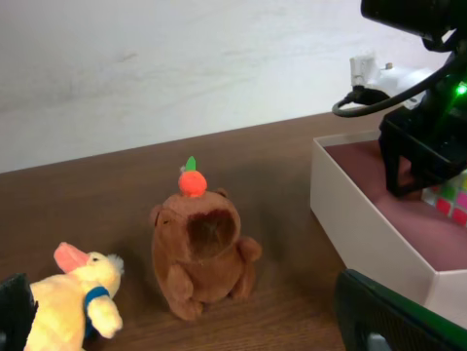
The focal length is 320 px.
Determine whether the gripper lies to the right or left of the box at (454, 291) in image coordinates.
left

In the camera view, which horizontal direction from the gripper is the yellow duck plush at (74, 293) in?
left

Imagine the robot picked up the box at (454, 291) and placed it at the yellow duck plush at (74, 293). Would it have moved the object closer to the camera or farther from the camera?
farther

